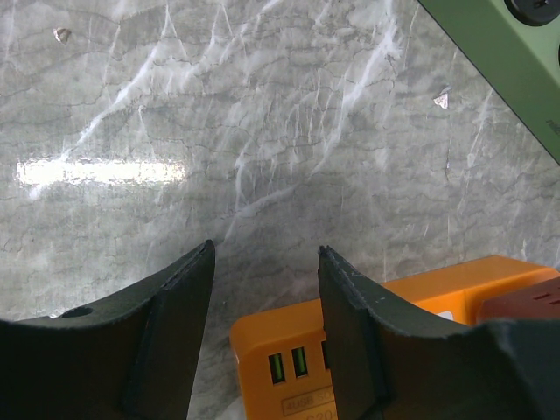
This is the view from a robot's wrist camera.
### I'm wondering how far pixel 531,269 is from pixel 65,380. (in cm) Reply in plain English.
Approximately 19.0 centimeters.

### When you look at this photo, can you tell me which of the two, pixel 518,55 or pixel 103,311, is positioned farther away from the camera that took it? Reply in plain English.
Looks like pixel 518,55.

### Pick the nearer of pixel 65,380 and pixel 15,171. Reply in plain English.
Pretty sure it's pixel 65,380.

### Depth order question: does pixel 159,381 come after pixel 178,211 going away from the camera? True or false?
False

